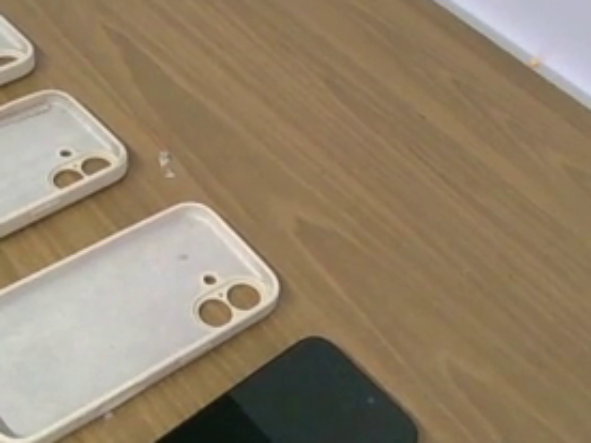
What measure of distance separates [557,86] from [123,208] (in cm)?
32.9

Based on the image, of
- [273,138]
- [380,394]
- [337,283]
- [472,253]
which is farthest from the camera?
[273,138]

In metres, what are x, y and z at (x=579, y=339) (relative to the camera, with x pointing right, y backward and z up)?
(0.141, -0.424, -0.059)

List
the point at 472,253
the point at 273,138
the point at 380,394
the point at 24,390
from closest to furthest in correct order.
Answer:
the point at 24,390 < the point at 380,394 < the point at 472,253 < the point at 273,138

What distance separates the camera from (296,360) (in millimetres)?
379

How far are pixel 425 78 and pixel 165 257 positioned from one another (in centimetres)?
22.8

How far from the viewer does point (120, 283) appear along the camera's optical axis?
1.300 feet

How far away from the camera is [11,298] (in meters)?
0.38

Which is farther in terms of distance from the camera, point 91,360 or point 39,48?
point 39,48

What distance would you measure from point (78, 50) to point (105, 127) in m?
0.07

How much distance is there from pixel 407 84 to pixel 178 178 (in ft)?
0.56

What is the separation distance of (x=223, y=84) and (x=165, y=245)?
0.442 ft

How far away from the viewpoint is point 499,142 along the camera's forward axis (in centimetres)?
51.6

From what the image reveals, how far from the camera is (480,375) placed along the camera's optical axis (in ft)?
1.31

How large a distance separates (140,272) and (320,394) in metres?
0.11

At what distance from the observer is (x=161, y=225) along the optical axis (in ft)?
1.39

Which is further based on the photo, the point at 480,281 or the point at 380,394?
the point at 480,281

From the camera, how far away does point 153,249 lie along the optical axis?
41.3cm

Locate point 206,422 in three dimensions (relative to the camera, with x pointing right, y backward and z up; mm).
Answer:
(-38, -352, -86)

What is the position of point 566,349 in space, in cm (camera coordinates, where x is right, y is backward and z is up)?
(13.3, -41.8, -6.4)

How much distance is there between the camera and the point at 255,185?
18.08 inches

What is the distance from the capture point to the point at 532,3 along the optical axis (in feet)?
1.94

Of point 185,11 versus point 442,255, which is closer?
point 442,255
